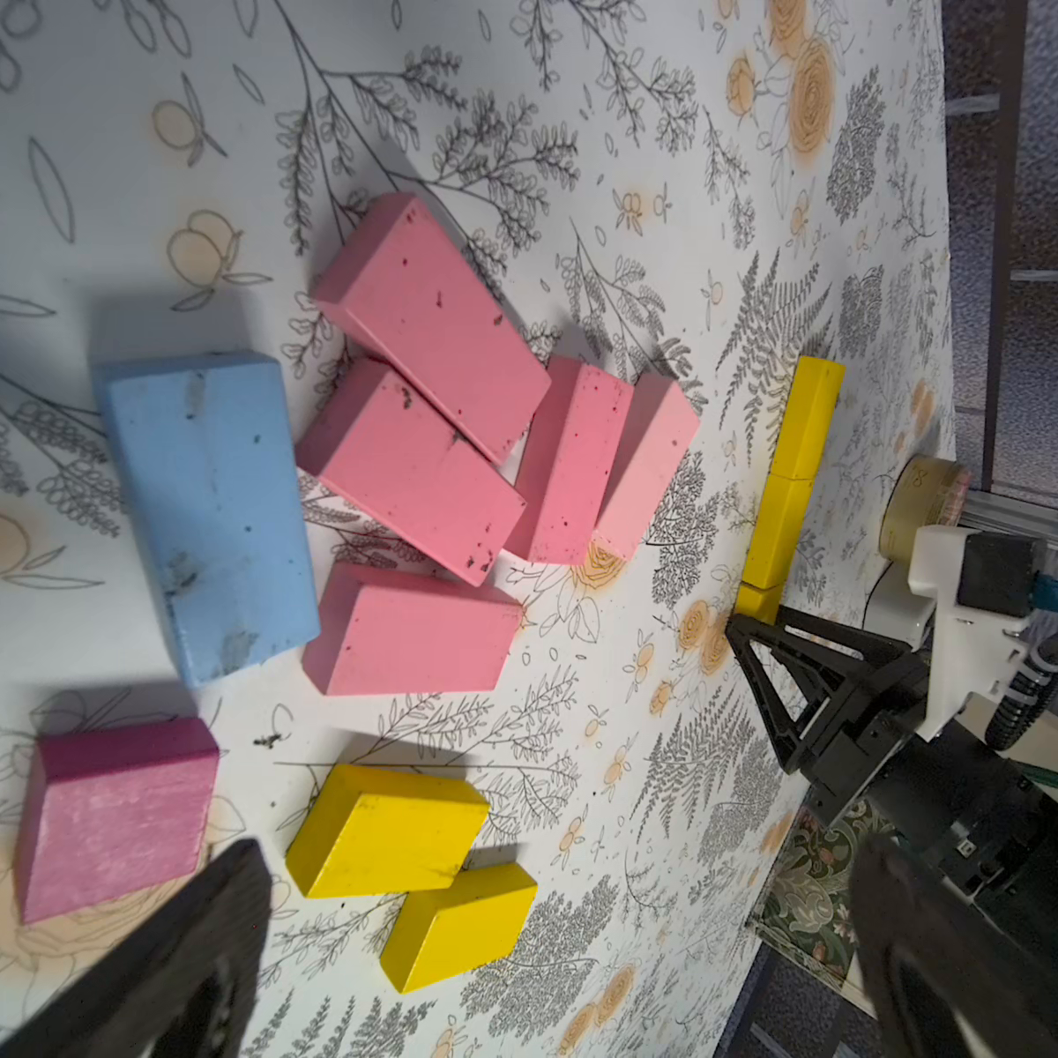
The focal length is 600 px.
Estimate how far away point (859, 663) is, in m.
0.314
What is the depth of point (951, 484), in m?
0.507
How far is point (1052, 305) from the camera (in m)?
0.488
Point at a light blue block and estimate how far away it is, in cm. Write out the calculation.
Location: (209, 512)
Edges: (184, 357), (235, 671)
Span in the image = √((235 - 184)² + (671 - 357)²) = 318 px
Physical span ≈ 6.1 cm
Depth = focal length · physical span / span in the image = 600 · 6.1 / 318 = 11.5 cm
